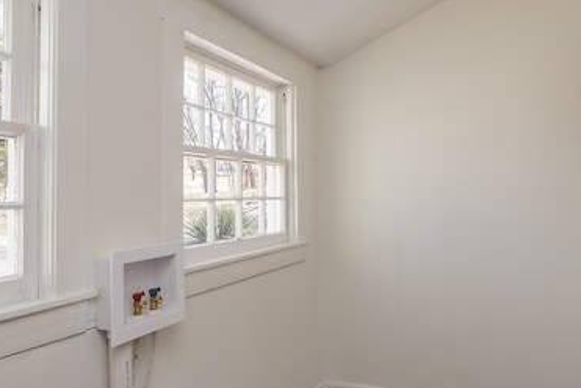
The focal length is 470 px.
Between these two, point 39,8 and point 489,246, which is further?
point 489,246

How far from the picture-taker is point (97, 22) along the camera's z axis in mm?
1542

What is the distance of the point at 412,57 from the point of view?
2833mm

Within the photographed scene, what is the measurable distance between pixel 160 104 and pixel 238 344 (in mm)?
1169

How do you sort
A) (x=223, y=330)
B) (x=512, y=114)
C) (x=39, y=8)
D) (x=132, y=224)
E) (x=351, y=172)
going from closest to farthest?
(x=39, y=8) < (x=132, y=224) < (x=223, y=330) < (x=512, y=114) < (x=351, y=172)

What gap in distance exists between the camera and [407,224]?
2866 mm

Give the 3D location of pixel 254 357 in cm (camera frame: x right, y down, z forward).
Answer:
(-17, 81, 239)

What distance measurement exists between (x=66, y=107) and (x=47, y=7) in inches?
11.5

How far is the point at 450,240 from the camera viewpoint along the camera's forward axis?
2753mm

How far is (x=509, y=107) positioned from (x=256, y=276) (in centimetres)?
168

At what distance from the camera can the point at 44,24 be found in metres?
1.41

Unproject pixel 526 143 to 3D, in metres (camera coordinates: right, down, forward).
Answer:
(1.31, -0.28, 2.55)

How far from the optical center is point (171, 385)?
1.84 meters

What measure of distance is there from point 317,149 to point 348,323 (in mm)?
1147

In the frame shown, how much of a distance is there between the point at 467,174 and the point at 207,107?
1.52 metres

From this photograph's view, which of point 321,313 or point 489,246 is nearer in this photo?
point 489,246

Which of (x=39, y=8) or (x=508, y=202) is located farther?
(x=508, y=202)

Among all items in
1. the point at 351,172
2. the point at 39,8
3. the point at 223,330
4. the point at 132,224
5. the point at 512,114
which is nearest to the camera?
the point at 39,8

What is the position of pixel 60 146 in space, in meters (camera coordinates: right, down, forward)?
(-0.66, -0.14, 1.41)

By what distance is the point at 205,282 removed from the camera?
2017mm

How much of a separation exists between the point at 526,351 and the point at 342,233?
1.25 meters

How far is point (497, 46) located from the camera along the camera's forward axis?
2613mm

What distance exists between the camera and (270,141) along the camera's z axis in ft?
9.03
